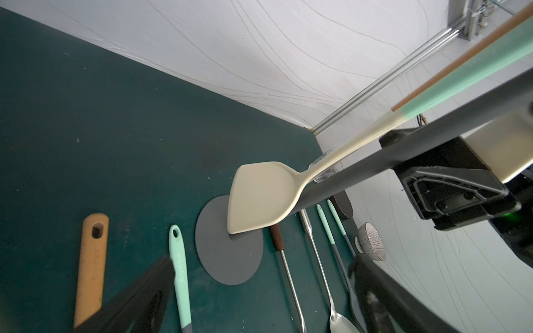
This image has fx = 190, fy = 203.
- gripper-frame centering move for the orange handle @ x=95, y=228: 188 millimeters to the left and 70 millimeters down
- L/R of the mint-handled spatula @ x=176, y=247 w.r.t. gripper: left
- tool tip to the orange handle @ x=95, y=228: 221 millimeters
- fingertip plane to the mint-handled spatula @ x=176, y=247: 114 millimeters
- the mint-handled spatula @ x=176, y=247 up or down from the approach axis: down
